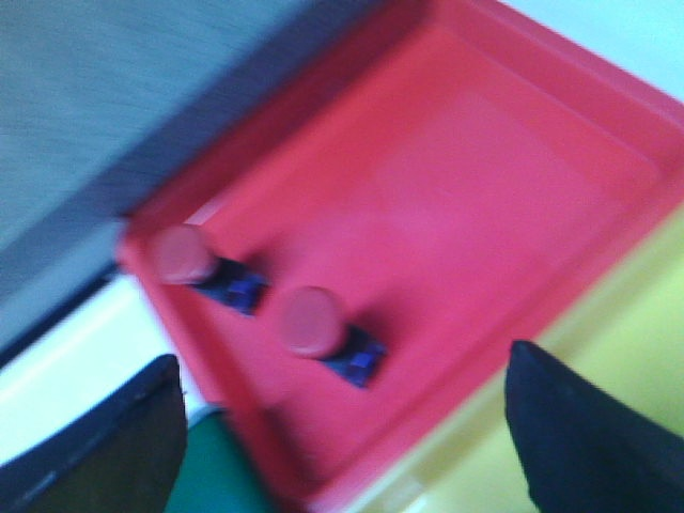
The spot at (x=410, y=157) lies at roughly 379 mm from the camera.
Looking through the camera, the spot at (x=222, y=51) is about 340 mm away.
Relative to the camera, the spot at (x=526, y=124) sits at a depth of 361 mm.
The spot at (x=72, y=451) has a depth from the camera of 76 mm.
